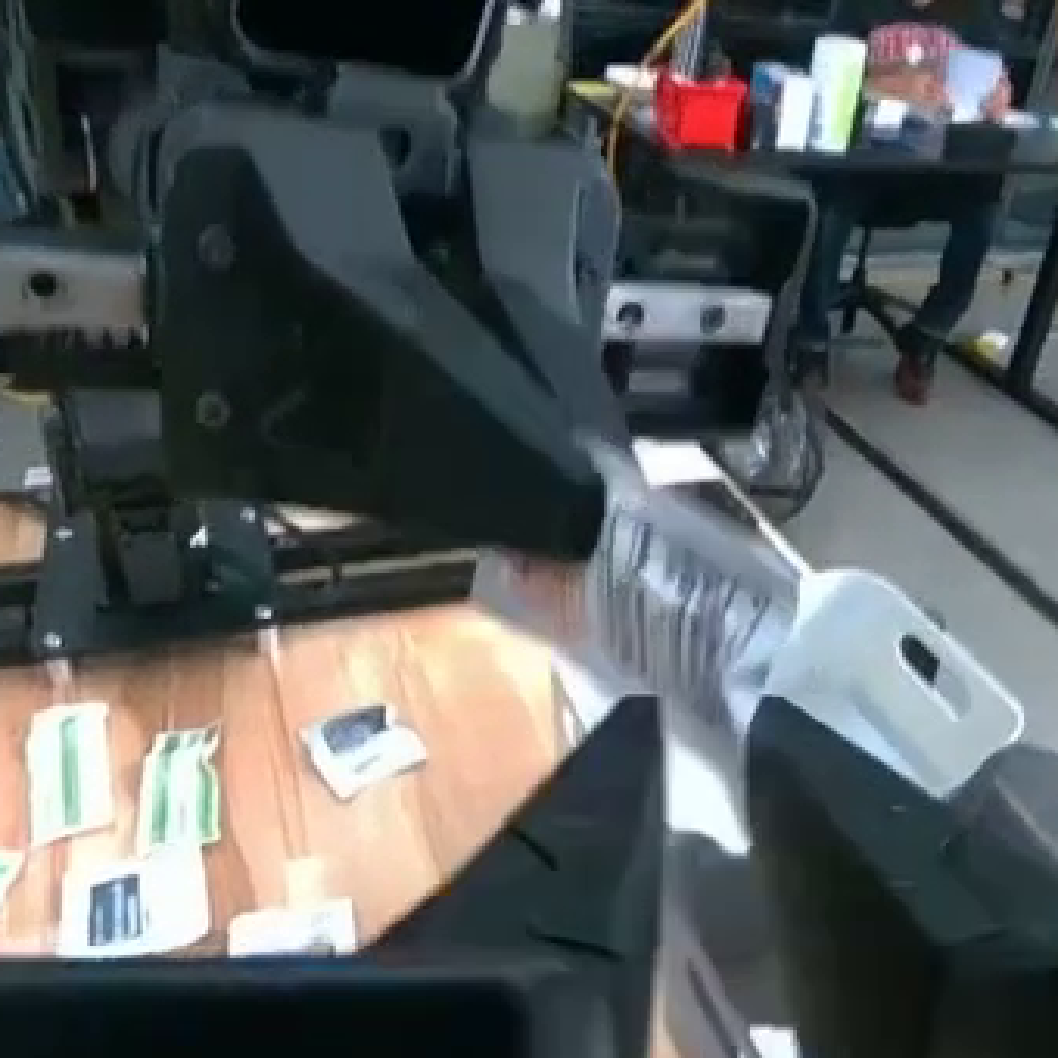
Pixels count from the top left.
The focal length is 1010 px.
The small packet near (x=362, y=745) measures two inches across.
As far as I can tell, the green-and-white strip packet near (x=182, y=782) is nineteen inches from the camera.
